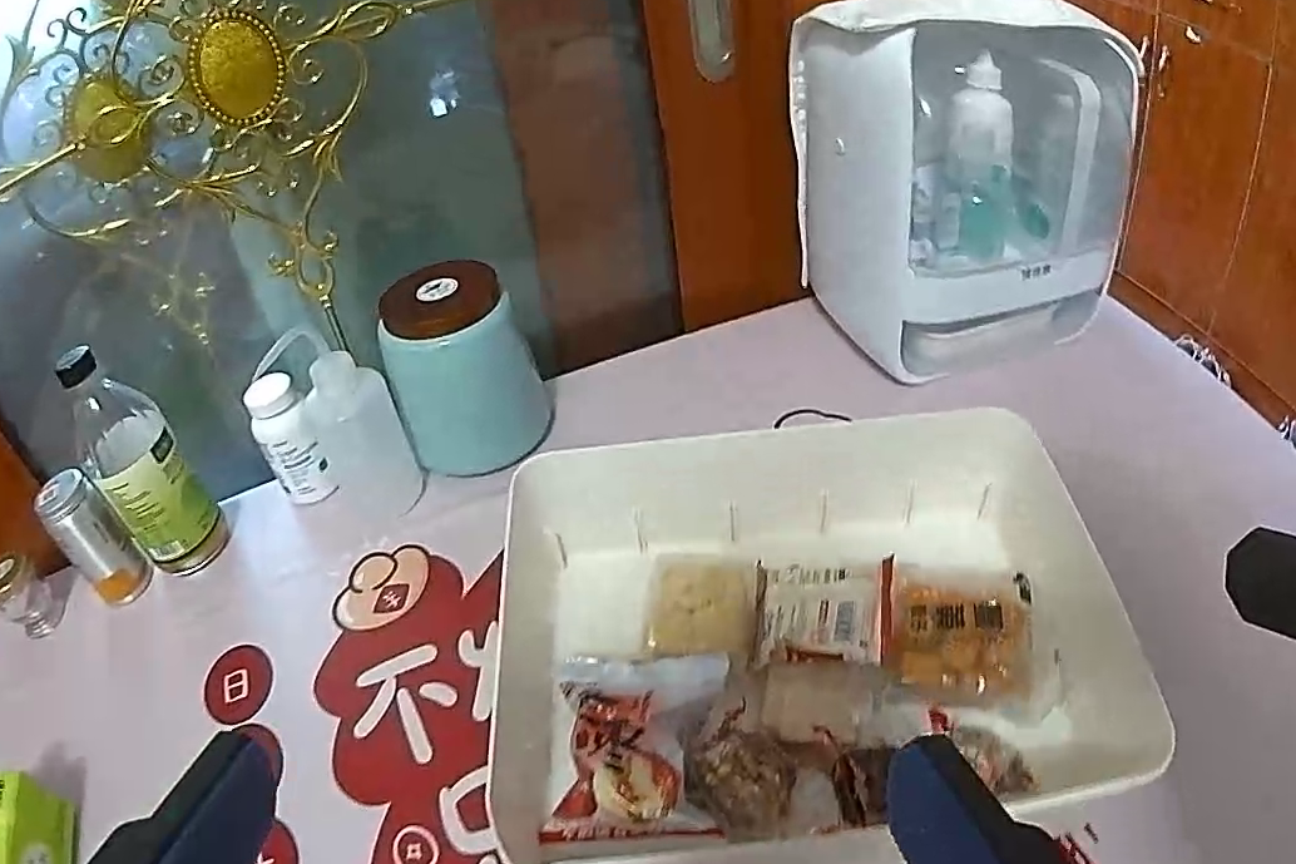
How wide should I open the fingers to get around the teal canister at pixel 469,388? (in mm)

99

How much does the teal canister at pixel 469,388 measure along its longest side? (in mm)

155

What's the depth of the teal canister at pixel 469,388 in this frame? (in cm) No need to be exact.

52

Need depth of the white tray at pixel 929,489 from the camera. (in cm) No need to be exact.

46

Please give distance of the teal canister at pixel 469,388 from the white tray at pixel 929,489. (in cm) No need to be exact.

31

